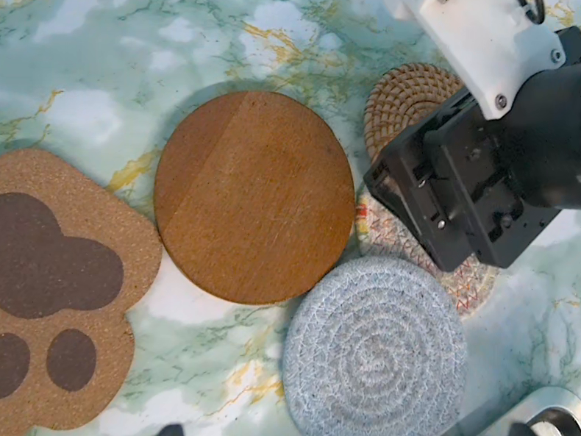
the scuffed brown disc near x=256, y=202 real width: 109 mm
